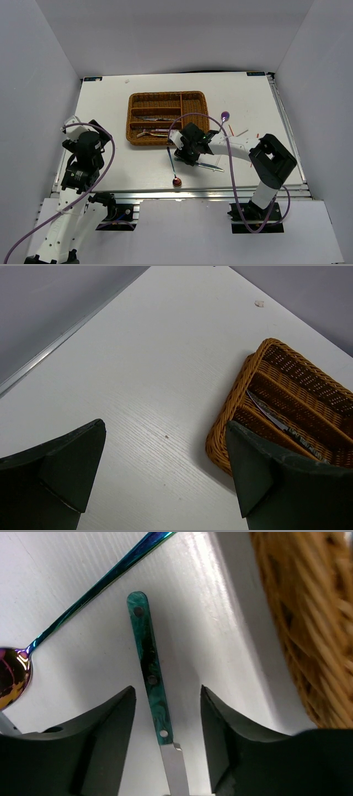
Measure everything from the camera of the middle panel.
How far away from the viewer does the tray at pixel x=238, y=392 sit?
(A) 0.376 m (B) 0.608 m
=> (A) 0.376 m
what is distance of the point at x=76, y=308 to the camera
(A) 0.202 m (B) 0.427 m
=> (B) 0.427 m
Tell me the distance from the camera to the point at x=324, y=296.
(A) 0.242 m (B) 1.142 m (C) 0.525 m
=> (C) 0.525 m
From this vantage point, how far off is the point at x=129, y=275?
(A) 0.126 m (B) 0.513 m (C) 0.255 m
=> (B) 0.513 m
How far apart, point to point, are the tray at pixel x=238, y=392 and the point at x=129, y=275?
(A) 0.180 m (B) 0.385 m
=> (B) 0.385 m
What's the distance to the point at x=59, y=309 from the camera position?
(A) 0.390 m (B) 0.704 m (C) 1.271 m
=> (A) 0.390 m
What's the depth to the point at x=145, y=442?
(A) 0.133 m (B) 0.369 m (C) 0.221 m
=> (B) 0.369 m
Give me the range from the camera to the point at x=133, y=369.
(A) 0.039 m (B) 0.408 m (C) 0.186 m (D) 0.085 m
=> (B) 0.408 m
